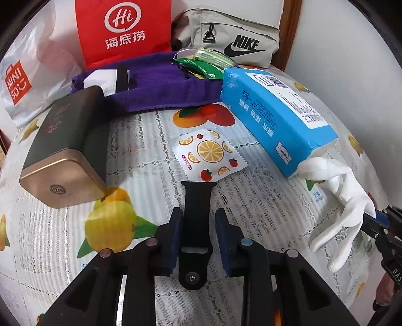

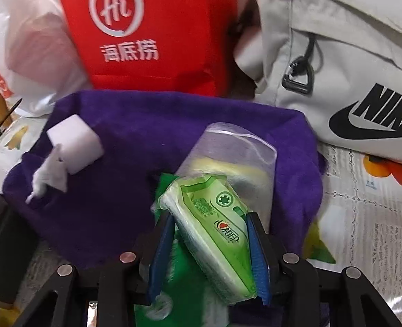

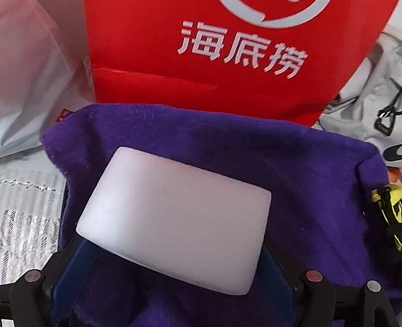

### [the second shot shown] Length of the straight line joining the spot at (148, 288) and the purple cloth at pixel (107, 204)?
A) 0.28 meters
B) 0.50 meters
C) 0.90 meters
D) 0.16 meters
D

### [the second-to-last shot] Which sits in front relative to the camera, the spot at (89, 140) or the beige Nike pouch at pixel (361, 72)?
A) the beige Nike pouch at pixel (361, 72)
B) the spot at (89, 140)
A

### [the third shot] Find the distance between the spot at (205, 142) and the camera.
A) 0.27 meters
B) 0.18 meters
B

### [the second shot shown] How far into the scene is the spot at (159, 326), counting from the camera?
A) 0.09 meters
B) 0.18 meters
A

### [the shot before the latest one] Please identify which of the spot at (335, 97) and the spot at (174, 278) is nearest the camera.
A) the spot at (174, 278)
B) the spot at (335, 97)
A

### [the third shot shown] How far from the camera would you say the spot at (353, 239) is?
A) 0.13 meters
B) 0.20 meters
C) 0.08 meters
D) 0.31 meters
B

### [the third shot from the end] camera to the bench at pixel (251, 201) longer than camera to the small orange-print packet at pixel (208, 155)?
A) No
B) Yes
A

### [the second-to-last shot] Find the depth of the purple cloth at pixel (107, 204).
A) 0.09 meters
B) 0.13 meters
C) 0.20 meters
C

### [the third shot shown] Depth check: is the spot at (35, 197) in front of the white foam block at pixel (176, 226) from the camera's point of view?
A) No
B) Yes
A

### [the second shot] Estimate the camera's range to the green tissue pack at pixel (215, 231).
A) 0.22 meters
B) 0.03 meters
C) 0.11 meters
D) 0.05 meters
C

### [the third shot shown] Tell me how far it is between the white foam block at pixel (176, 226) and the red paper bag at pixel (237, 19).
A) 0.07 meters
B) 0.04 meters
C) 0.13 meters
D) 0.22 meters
C

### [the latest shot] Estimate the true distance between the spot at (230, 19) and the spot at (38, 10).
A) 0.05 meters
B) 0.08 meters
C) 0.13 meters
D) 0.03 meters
C

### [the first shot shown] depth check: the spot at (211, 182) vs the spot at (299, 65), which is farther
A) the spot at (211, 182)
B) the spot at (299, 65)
B

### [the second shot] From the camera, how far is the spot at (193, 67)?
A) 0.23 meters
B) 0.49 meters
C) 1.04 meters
A

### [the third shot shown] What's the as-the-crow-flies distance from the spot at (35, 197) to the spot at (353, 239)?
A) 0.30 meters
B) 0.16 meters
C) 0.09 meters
A

